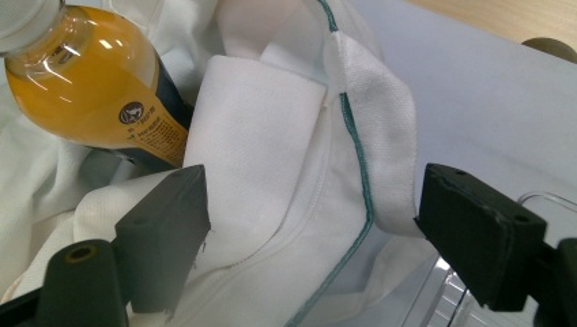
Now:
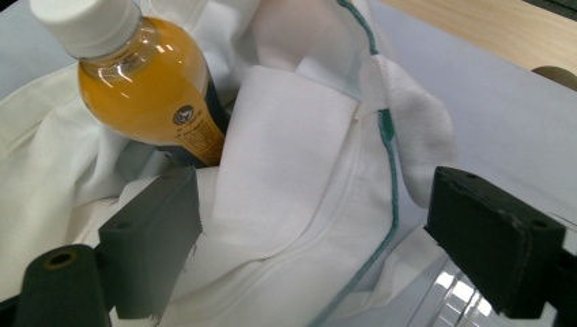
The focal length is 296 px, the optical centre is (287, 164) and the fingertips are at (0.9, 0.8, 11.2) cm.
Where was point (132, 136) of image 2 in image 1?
[79, 141]
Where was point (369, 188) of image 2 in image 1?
[341, 181]
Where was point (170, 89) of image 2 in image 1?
[111, 84]
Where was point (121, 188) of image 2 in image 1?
[80, 199]
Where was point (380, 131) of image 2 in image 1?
[343, 117]
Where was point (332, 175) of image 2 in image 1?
[303, 168]
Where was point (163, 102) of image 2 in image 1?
[105, 99]
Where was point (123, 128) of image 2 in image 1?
[66, 133]
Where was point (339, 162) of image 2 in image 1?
[310, 155]
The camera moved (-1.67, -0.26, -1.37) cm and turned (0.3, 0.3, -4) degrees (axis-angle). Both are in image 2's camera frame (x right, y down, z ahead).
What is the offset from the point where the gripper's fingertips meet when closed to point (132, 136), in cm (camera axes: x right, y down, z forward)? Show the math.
In image 1: (79, 141)
Lens distortion: small
With the camera's turn undone = (79, 141) rotated by (-0.3, -0.3, 4) degrees = (79, 128)
Shift in x = 79 - 132 = -53 px
Pixels from centre = 79 - 287 = -208 px
Depth = (focal length * move right - pixels from centre * move ahead) / shift = (296 * (-1.67) - (-208) * (-1.37)) / (-53) = (-494.32 - 284.96) / (-53) = -779.28 / (-53) = 14.7 cm
Right of the camera = (x - centre x) * depth / focal length = (132 - 287) * 14.7 / 296 = -7.7 cm
Down from the camera = (y - centre y) * depth / focal length = (136 - 164) * 14.7 / 296 = -1.4 cm
Offset = (right, down, depth) - fingertips = (-7.7, -1.4, 14.7) - (0.9, 0.8, 11.2) = (-8.6, -2.2, 3.5) cm
Between the fingers? no
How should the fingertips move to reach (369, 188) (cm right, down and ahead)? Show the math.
In image 1: (341, 181)
Lens distortion: small
With the camera's turn undone = (341, 181) rotated by (-0.3, -0.3, 4) degrees = (338, 186)
Shift in x = 338 - 369 = -31 px
Pixels from centre = 338 - 287 = 51 px
Depth = (focal length * move right - pixels from centre * move ahead) / shift = (296 * (-1.67) - 51 * (-1.37)) / (-31) = (-494.32 - (-69.87)) / (-31) = -424.45 / (-31) = 13.7 cm
Right of the camera = (x - centre x) * depth / focal length = (369 - 287) * 13.7 / 296 = 3.8 cm
Down from the camera = (y - centre y) * depth / focal length = (188 - 164) * 13.7 / 296 = 1.1 cm
Offset = (right, down, depth) - fingertips = (3.8, 1.1, 13.7) - (0.9, 0.8, 11.2) = (2.9, 0.3, 2.5) cm
Between the fingers? no
